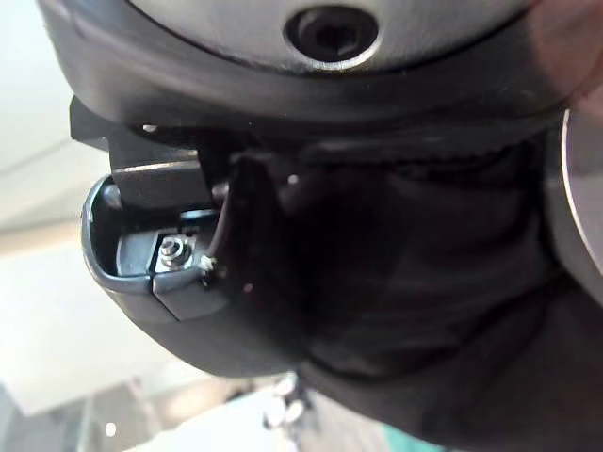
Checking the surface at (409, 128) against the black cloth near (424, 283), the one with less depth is the surface at (409, 128).
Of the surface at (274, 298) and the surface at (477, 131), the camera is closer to the surface at (477, 131).
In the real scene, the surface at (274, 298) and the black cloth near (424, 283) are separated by 5.4 centimeters, point to point.
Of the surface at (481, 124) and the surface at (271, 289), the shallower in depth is the surface at (481, 124).
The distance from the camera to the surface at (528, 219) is 10.0 centimeters.
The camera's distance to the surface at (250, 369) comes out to 9.9 centimeters.
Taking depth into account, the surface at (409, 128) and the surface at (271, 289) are 5.7 centimeters apart.
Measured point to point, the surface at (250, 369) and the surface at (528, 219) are 11.0 centimeters apart.
